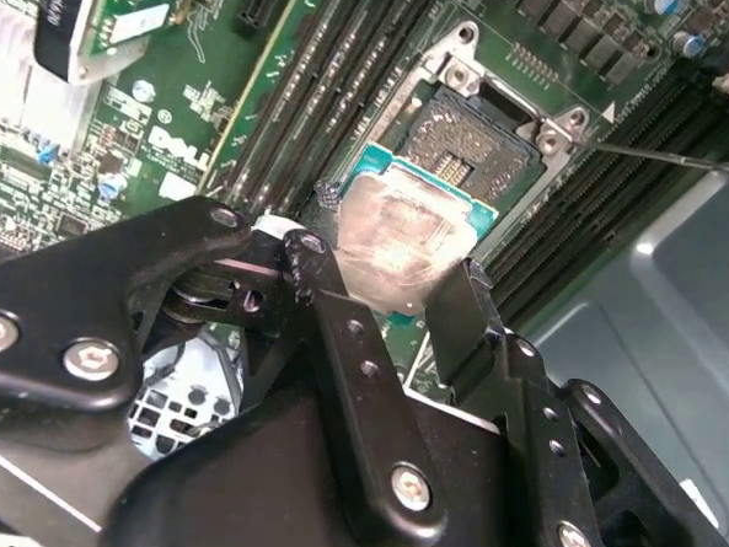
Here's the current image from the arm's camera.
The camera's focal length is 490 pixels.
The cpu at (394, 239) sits 6 in from the camera.
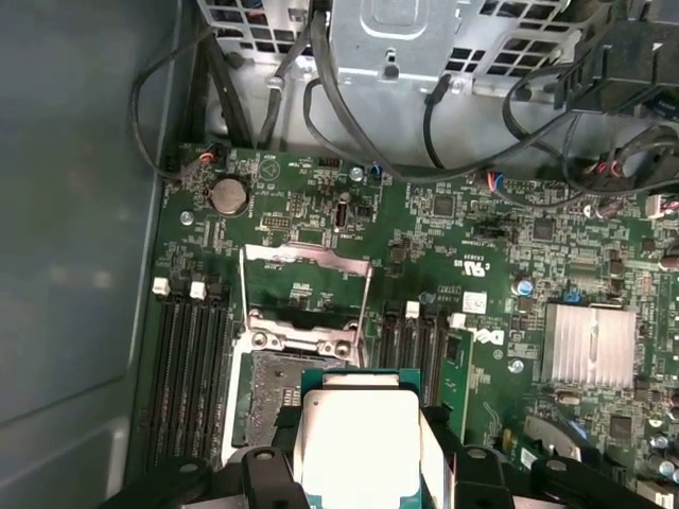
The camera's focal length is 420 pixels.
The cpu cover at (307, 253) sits 9 in from the camera.
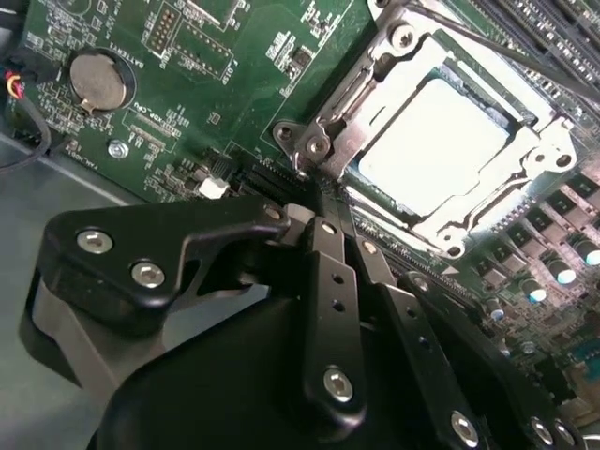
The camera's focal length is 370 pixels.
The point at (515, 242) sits 6 in from the camera.
